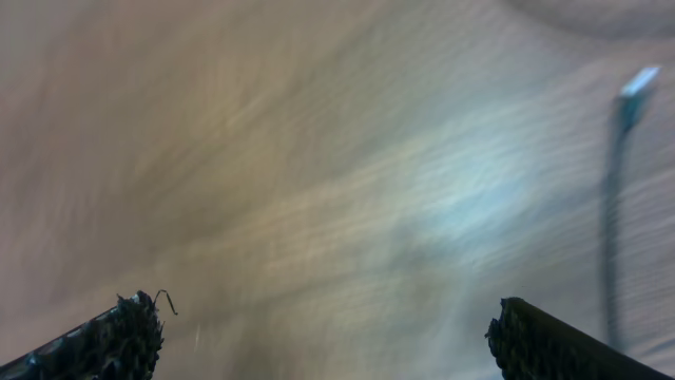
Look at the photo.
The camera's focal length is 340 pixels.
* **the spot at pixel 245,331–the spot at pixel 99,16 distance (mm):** 449
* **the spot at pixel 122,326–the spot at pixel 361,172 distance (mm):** 207
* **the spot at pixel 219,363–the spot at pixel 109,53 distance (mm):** 398
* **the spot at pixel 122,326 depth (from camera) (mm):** 77
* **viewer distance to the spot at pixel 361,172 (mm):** 267
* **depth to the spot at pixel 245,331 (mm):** 302
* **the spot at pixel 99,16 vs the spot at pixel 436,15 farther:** spot at pixel 99,16
